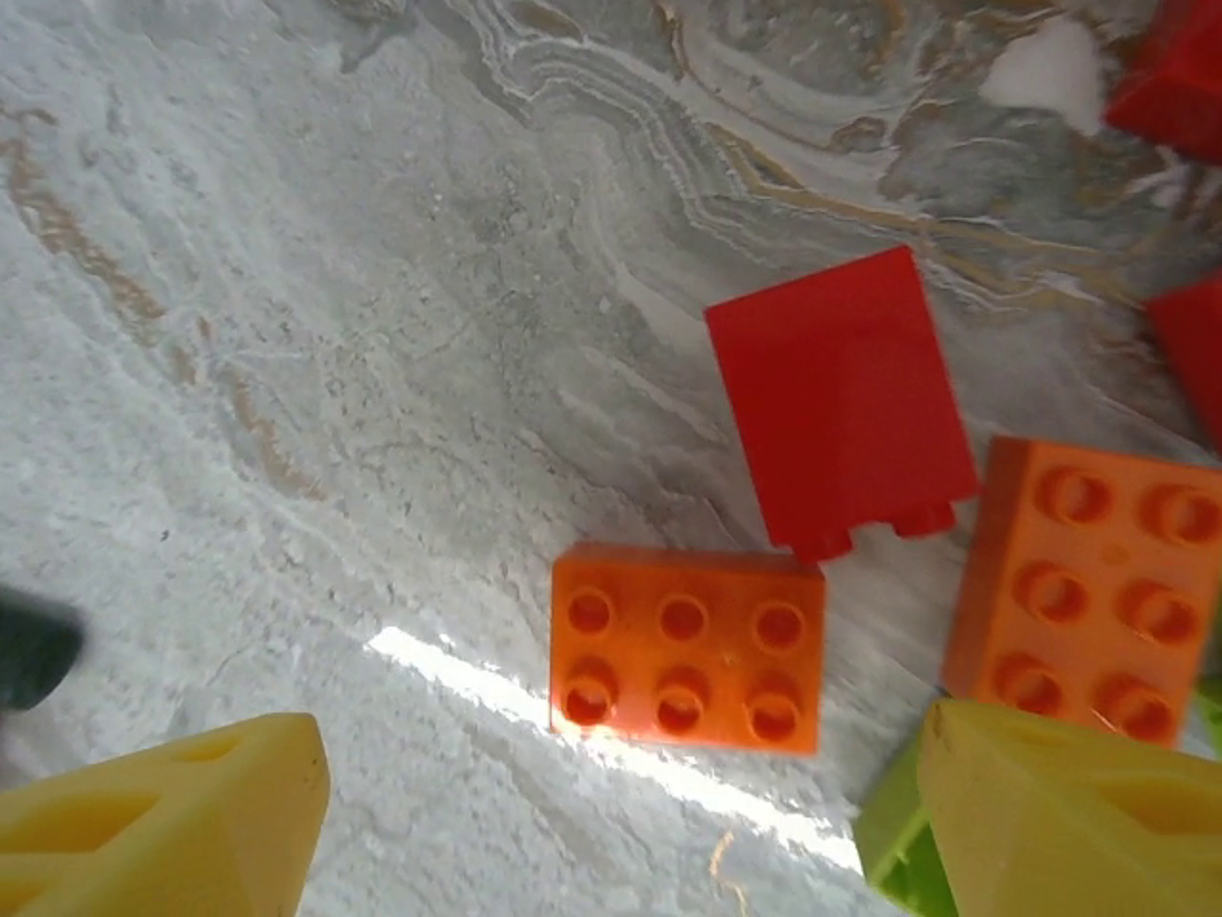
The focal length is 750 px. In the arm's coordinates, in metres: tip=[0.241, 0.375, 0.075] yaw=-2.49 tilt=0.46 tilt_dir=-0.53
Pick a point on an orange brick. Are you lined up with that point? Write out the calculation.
Orange brick: at (688, 669)
Going straight down, the gripper lands at: (660, 656)
Gap right in the image ≈ 0.005 m
Gap up in the image ≈ -0.002 m
Image right, in the arm's axes = (cos(yaw), sin(yaw)) = (cos(-2.49), sin(-2.49)) = (-0.795, -0.606)
Image up, in the arm's axes = (-sin(yaw), cos(yaw)) = (0.606, -0.795)
Move = gap right × image right + gap up × image up = 0.005 × (-0.795, -0.606) + (-0.002) × (0.606, -0.795) = (-0.005, -0.001) m
Goal = tip + move = (0.241, 0.375) + (-0.005, -0.001) = (0.236, 0.374) m
Distance to move = √((-0.005)² + (-0.001)²) = 0.005 m
Lined up (within 0.02 m)? 0.005 < 0.02, so yes
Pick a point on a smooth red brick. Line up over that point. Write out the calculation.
Smooth red brick: at (841, 398)
Going straight down, the gripper lands at: (660, 656)
Gap right in the image ≈ 0.029 m
Gap up in the image ≈ 0.043 m
Image right, in the arm's axes = (cos(yaw), sin(yaw)) = (cos(-2.49), sin(-2.49)) = (-0.795, -0.606)
Image up, in the arm's axes = (-sin(yaw), cos(yaw)) = (0.606, -0.795)
Move = gap right × image right + gap up × image up = 0.029 × (-0.795, -0.606) + 0.043 × (0.606, -0.795) = (0.003, -0.052) m
Goal = tip + move = (0.241, 0.375) + (0.003, -0.052) = (0.244, 0.323) m
Distance to move = √(0.003² + (-0.052)²) = 0.052 m
Lined up to begin with (within 0.02 m)? 0.052 ≥ 0.02, so no
